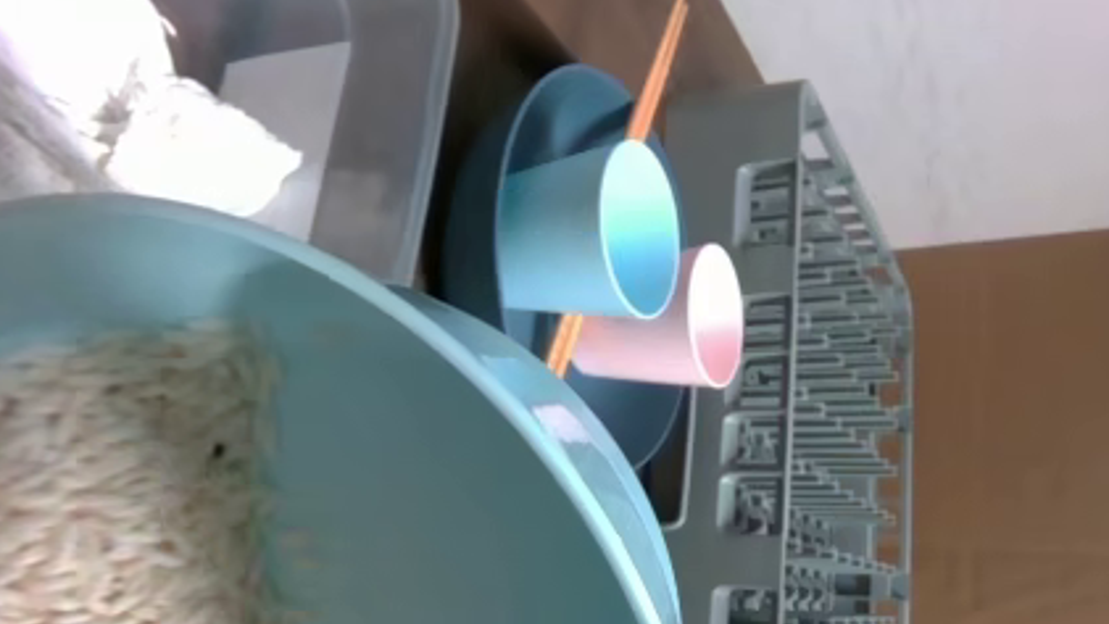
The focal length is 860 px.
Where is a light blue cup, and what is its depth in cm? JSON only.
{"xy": [588, 209], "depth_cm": 34.1}
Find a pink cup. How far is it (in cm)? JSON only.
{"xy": [675, 348], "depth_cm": 43.1}
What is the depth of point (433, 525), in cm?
12.1
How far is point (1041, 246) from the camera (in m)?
1.10
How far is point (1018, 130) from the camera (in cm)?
89.0
